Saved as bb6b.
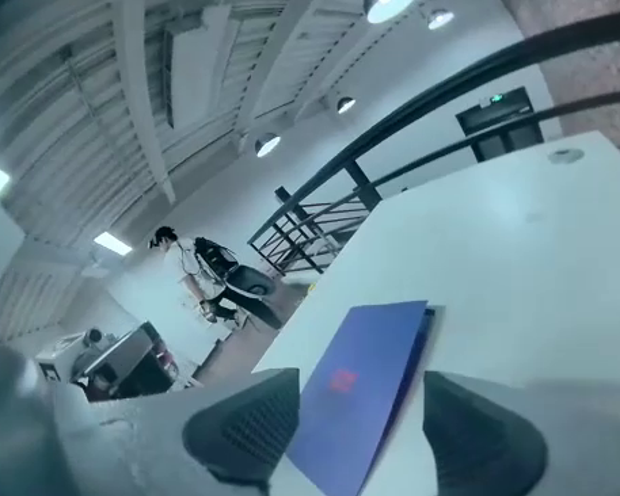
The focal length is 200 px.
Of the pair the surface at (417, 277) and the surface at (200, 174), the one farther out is the surface at (200, 174).
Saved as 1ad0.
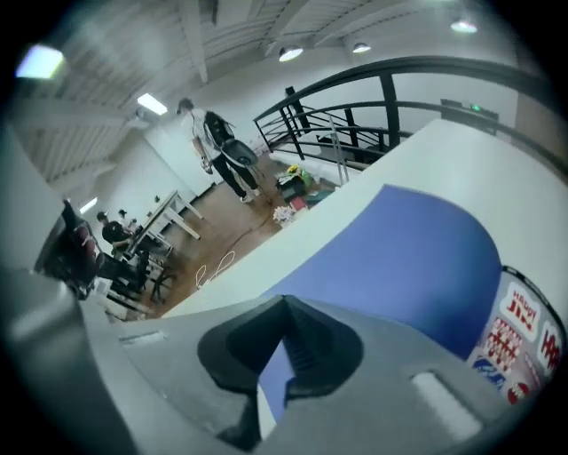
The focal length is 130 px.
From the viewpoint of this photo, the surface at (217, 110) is 277.5 centimeters away.
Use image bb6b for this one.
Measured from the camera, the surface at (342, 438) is 14.4 centimeters away.
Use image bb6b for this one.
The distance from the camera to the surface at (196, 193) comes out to 438.9 centimeters.
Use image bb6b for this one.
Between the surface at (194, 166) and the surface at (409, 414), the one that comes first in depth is the surface at (409, 414).
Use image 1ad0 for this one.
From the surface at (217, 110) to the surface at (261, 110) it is 124.0 centimeters.
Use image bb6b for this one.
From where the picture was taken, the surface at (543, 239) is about 13.0 centimeters away.
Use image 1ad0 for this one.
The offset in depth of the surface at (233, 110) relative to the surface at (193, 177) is -58.8 centimeters.
